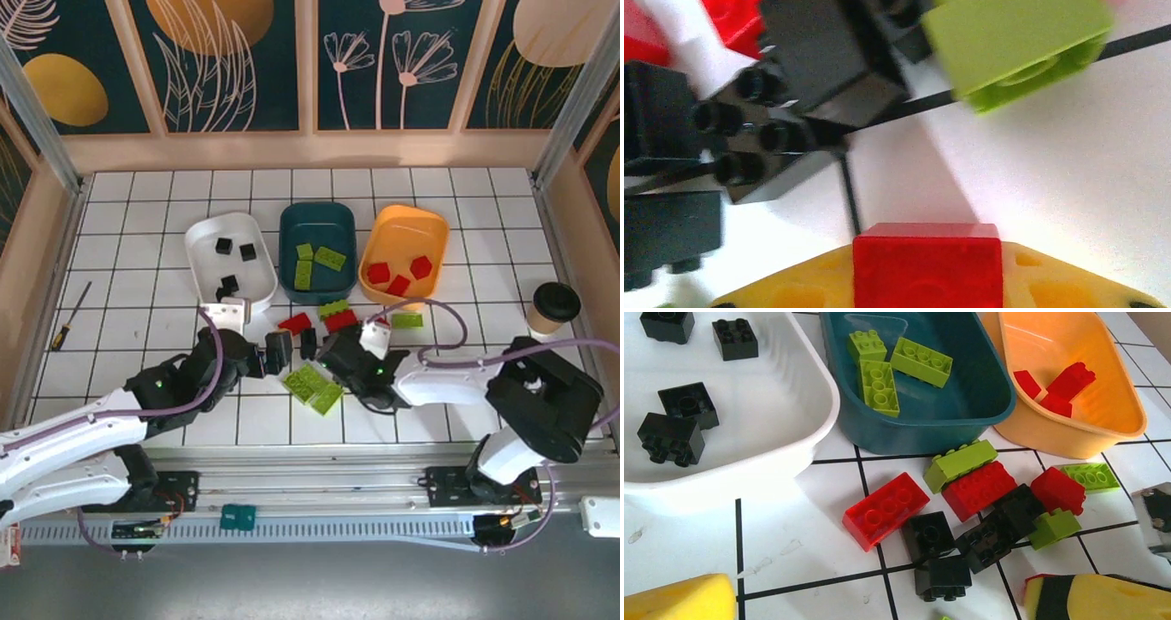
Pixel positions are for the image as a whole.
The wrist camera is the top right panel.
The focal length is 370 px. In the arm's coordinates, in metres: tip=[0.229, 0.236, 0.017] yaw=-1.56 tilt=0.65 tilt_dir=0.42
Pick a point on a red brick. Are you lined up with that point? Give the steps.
Red brick: pixel (927, 270)
Where the gripper would land if lowered straight down: (928, 265)
Offset right in the picture ~ 0.006 m
Offset up in the picture ~ 0.004 m
Picture right, in the arm's axes = (cos(yaw), sin(yaw)) = (cos(-1.56), sin(-1.56)) = (0.011, -1.000)
Picture up, in the arm's axes = (-sin(yaw), cos(yaw)) = (1.000, 0.011)
Move = offset right * picture right + offset up * picture up = 0.006 * (0.011, -1.000) + 0.004 * (1.000, 0.011) = (0.004, -0.006) m
Goal = tip + move = (0.229, 0.236) + (0.004, -0.006) = (0.233, 0.230) m
Distance to move = sqrt(0.004**2 + (-0.006)**2) = 0.007 m
Lined up (within 0.02 m)? 0.007 < 0.02, so yes
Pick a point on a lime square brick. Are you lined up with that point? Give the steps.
Lime square brick: pixel (1019, 20)
Where the gripper would land if lowered straight down: (928, 265)
Offset right in the picture ~ 0.026 m
Offset up in the picture ~ 0.052 m
Picture right, in the arm's axes = (cos(yaw), sin(yaw)) = (cos(-1.56), sin(-1.56)) = (0.011, -1.000)
Picture up, in the arm's axes = (-sin(yaw), cos(yaw)) = (1.000, 0.011)
Move = offset right * picture right + offset up * picture up = 0.026 * (0.011, -1.000) + 0.052 * (1.000, 0.011) = (0.052, -0.025) m
Goal = tip + move = (0.229, 0.236) + (0.052, -0.025) = (0.281, 0.211) m
Distance to move = sqrt(0.052**2 + (-0.025)**2) = 0.058 m
Lined up (within 0.02 m)? 0.058 >= 0.02, so no
